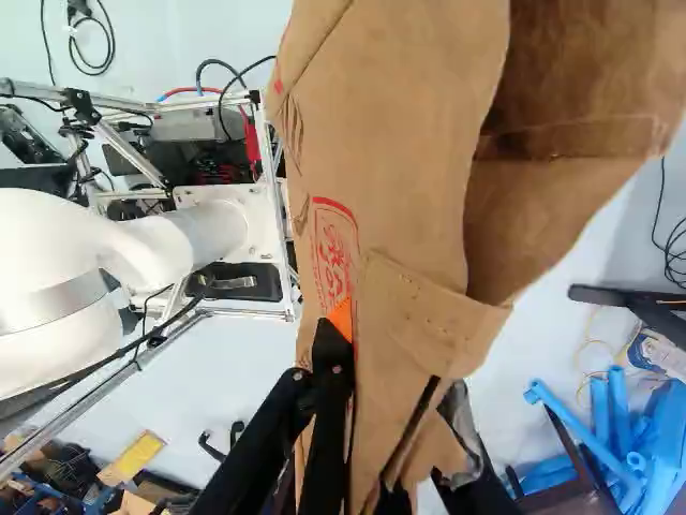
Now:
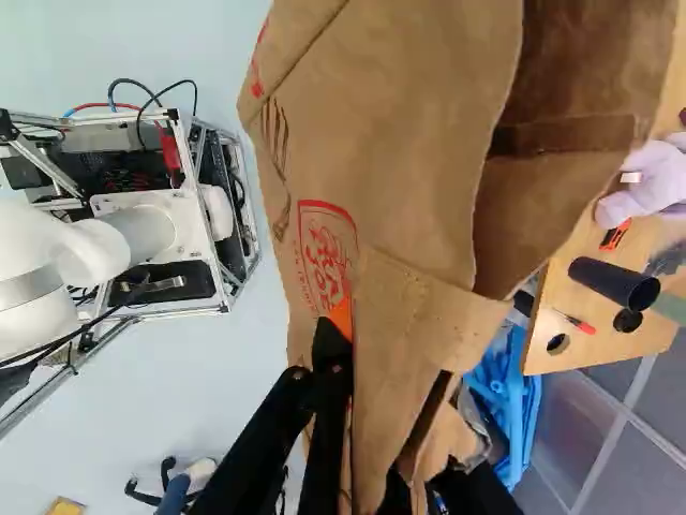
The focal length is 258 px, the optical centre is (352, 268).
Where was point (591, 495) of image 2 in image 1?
out of view
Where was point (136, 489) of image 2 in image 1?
[207, 442]
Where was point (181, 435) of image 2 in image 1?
[252, 404]
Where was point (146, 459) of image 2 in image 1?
[220, 418]
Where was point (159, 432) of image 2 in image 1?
[233, 397]
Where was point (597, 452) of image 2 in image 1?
out of view
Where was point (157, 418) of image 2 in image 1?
[233, 384]
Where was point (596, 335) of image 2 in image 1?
out of view
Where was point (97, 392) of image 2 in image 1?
[189, 348]
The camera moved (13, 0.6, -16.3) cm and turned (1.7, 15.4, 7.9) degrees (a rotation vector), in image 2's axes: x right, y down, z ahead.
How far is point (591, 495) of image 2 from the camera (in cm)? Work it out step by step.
Match in image 1: out of view, so can't triangulate
Estimated depth ≈ 129.4 cm
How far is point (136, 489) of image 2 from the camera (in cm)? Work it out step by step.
Match in image 1: (207, 442)
Lens distortion: too large to triangulate
Estimated depth ≈ 171.6 cm
